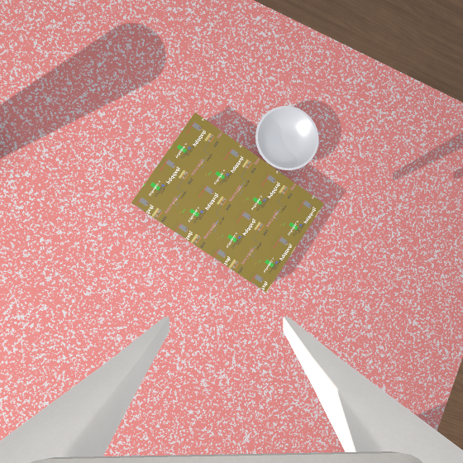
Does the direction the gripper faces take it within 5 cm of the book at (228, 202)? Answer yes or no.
No.
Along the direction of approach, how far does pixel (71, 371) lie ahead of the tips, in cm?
13.1 cm.
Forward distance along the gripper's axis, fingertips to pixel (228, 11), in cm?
Close to 14.9 cm.
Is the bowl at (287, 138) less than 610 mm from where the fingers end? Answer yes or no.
Yes.
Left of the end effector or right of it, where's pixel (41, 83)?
The answer is left.
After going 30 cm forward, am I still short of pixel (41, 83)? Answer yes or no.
No.
